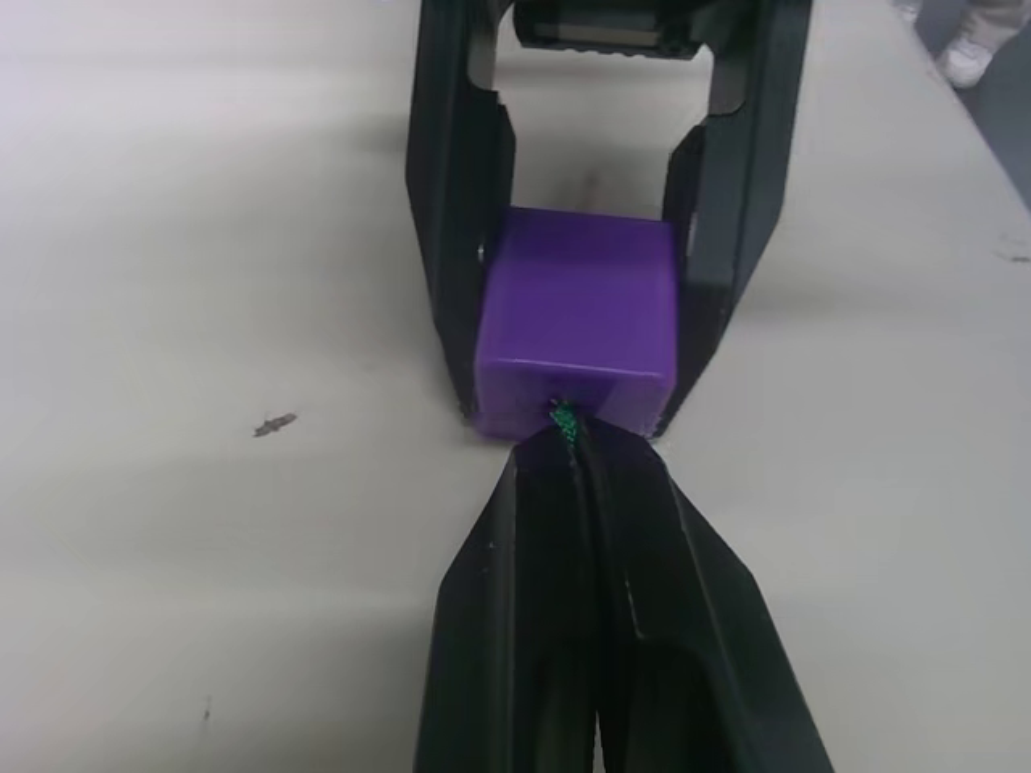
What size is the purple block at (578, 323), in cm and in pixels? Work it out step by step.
Real size: about 2.8 cm
Opposite edges: (480, 323), (675, 323)
Apparent size = 675 - 480 = 195 px
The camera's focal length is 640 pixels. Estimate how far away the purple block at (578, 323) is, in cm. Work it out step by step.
Distance = focal length * real size / apparent size = 640 * 2.8 / 195 = 9.2 cm
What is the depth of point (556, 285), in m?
0.10
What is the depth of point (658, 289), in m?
0.10
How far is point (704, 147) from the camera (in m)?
0.09
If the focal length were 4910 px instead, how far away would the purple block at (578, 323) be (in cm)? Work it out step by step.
Distance = focal length * real size / apparent size = 4910 * 2.8 / 195 = 70.5 cm
